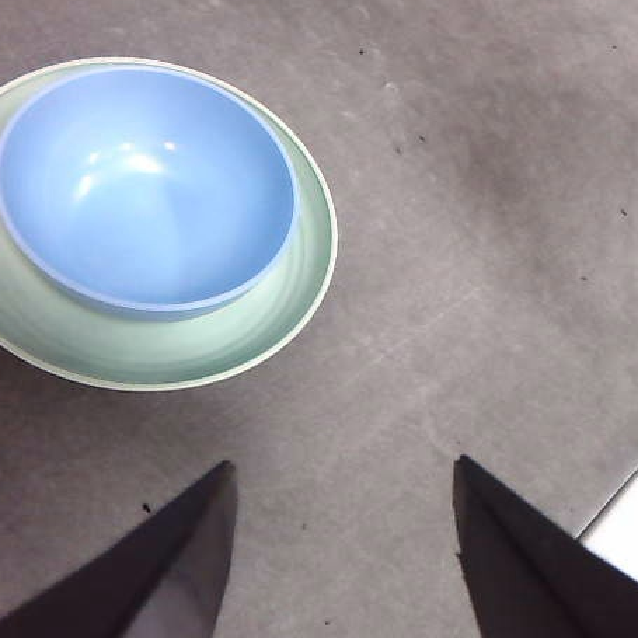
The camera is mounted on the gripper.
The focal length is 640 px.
Prompt: Sideways and up-down adjustment to point the claw at the bowl at pixel column 145, row 185? Reply in plain English.
Response: That's 113 mm to the left and 19 mm up.

Prompt: Determine how far the end effector tips are from the plate at pixel column 112, row 344. Reply in plain English.
Response: About 219 mm straight-line.

Prompt: Please report the distance between the lens and the bowl at pixel column 145, row 185. Reply in plain English.
Response: That's 354 mm.

